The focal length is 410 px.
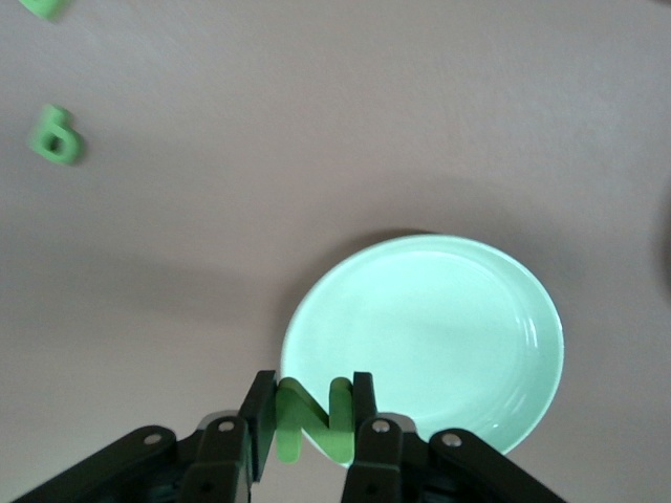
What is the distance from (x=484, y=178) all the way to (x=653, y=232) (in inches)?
5.17

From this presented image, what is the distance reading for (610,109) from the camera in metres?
0.264

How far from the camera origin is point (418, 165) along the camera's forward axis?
0.895ft

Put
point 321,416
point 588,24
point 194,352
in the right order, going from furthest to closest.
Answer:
point 194,352 > point 588,24 > point 321,416

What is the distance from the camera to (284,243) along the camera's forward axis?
287mm

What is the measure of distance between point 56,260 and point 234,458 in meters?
0.265

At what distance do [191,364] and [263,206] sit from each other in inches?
5.42

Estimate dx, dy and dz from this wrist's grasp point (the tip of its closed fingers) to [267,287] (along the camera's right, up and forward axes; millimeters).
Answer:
(-41, 39, 132)

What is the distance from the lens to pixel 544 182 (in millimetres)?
277

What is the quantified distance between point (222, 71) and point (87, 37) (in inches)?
3.30

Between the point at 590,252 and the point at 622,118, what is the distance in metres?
0.092

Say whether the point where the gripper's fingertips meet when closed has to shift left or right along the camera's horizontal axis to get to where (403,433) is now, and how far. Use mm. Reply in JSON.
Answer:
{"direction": "right", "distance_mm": 29}

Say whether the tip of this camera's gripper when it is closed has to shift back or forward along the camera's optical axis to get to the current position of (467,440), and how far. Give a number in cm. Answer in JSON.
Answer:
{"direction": "back", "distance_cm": 5.6}

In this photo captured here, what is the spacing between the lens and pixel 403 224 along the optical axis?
0.284 meters

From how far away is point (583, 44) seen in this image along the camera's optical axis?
0.253 metres

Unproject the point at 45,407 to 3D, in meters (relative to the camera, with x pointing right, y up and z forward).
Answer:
(-0.236, -0.122, 0.324)

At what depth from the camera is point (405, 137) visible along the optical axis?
0.877 ft

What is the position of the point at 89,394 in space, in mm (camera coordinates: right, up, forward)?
(-198, -110, 320)

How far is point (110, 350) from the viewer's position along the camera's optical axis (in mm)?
309

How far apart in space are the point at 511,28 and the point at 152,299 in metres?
0.303

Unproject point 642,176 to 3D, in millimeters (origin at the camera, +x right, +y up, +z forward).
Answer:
(208, 55, 277)

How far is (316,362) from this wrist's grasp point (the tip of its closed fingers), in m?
0.143

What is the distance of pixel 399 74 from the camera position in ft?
0.842

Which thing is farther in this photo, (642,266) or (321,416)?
(642,266)

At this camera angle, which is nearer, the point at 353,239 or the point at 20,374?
the point at 353,239

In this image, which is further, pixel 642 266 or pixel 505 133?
pixel 642 266

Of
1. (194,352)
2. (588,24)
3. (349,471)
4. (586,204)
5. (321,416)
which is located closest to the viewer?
(349,471)
